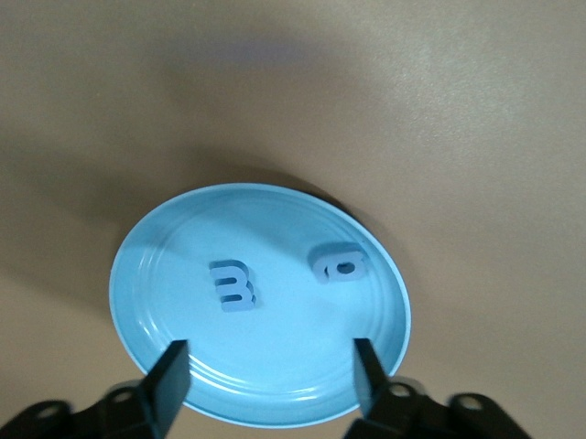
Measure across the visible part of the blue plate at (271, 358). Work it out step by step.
Real span: about 19.3 cm
Opposite edges: (111, 305), (408, 305)
Apparent span = 408 - 111 = 297 px
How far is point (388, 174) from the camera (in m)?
0.20
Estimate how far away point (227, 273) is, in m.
0.23
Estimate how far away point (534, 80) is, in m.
0.18
